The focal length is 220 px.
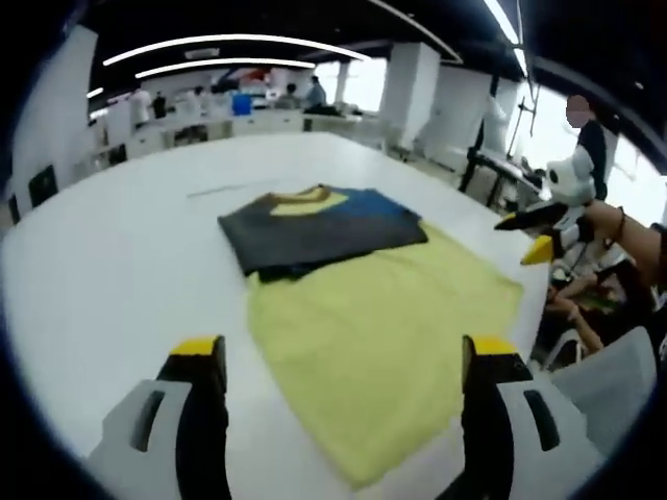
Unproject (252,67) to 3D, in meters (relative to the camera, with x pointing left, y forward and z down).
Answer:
(2.382, 4.094, -4.770)

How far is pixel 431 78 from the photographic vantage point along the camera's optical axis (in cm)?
310.0

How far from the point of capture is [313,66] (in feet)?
15.738

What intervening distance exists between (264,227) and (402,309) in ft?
0.724

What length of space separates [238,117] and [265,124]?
316 mm

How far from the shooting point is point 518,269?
33.0 centimetres

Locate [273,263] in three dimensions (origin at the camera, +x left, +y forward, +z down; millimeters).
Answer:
(81, 252, 20)

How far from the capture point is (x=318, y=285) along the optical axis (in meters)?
0.244

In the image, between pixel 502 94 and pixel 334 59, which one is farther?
pixel 334 59

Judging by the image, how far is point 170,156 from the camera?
1.949 ft

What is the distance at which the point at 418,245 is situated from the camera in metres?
0.341

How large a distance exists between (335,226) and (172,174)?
0.510m

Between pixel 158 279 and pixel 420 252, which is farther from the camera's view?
pixel 420 252

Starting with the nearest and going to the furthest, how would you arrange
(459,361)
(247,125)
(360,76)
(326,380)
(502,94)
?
(326,380), (459,361), (247,125), (502,94), (360,76)

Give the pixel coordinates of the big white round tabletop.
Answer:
(95,259)

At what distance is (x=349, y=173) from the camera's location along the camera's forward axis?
57.6 cm

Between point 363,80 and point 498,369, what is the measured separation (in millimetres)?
5900

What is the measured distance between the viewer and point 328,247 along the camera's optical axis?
295 mm
